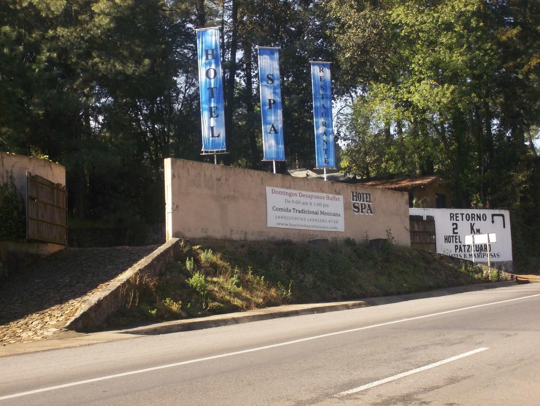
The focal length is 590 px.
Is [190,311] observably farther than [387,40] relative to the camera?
No

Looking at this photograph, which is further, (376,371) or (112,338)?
(112,338)

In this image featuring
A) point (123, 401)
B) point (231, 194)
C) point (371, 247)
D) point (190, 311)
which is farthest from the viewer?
point (371, 247)

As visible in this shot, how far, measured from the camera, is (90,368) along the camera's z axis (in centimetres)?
831

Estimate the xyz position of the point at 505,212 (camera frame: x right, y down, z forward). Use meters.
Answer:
(13.19, 0.52, 33.22)

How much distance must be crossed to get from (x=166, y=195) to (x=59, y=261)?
3613 mm

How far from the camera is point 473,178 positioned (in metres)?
39.2

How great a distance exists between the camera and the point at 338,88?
41844mm

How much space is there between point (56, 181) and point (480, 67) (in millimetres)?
27243

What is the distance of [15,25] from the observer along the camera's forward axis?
90.0 ft

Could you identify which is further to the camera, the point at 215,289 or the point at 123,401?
the point at 215,289

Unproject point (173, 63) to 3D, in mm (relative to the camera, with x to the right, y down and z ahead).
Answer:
(-5446, -7876, 33531)

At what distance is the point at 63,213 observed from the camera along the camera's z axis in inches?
760

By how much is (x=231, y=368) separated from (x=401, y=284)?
49.6 ft

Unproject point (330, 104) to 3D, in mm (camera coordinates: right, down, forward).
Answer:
(2561, -4189, 25375)

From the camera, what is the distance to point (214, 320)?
537 inches

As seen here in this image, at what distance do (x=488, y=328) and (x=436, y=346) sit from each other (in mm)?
2272

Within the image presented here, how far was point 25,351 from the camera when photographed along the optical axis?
10.2m

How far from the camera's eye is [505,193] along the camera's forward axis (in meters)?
37.7

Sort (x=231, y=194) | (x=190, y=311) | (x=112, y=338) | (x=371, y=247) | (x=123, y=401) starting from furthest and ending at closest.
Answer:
(x=371, y=247), (x=231, y=194), (x=190, y=311), (x=112, y=338), (x=123, y=401)

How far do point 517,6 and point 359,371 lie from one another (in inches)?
1422

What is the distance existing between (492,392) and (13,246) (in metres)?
13.7

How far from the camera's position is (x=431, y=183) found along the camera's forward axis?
3684cm
